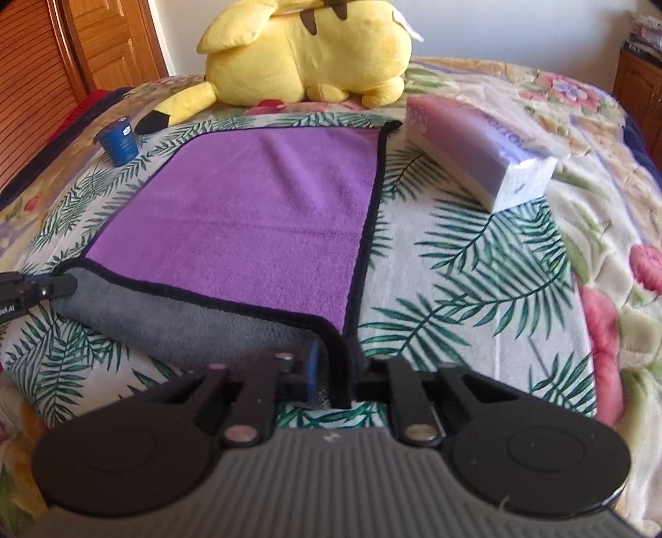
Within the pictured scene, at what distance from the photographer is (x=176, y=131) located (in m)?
0.43

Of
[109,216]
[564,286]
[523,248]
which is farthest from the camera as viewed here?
[109,216]

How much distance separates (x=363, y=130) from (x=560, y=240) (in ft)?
0.82

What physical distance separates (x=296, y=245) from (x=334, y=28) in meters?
0.40

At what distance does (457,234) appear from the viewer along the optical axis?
233 millimetres

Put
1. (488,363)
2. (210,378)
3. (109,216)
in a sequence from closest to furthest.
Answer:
(210,378) → (488,363) → (109,216)

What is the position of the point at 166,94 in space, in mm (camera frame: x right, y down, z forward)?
(-442, -471, 624)

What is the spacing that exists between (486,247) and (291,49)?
0.45m

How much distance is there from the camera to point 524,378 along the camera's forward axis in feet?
0.51

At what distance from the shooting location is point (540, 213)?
0.24m

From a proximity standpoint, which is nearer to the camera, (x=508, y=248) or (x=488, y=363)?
(x=488, y=363)

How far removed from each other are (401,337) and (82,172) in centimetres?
62.6

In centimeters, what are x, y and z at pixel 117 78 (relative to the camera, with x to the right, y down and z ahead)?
(-111.7, -100.5, 104.9)

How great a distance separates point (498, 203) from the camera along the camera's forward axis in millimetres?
237

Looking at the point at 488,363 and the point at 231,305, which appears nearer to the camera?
the point at 488,363

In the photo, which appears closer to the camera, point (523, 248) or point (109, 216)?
point (523, 248)

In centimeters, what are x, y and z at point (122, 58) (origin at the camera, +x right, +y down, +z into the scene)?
(-111.2, -112.7, 102.1)

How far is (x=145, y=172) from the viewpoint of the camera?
1.157ft

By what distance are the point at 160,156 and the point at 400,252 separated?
37.0 cm

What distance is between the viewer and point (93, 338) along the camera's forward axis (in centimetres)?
19.4

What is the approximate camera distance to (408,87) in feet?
1.61

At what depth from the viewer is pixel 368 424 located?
150mm

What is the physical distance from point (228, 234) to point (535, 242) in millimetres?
265
